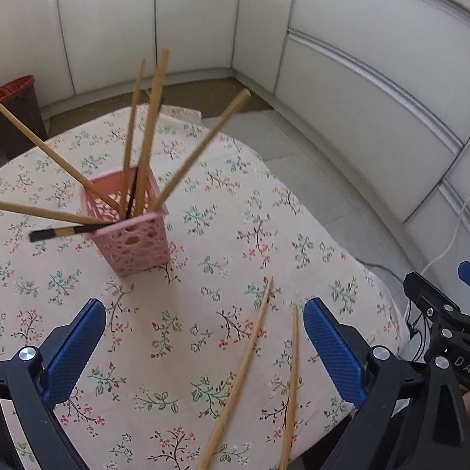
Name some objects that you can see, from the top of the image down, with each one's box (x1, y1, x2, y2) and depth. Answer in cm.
- wooden chopstick: [134, 49, 170, 216], 20.4 cm
- pink plastic basket: [81, 167, 170, 277], 24.3 cm
- black paintbrush: [29, 223, 112, 243], 13.8 cm

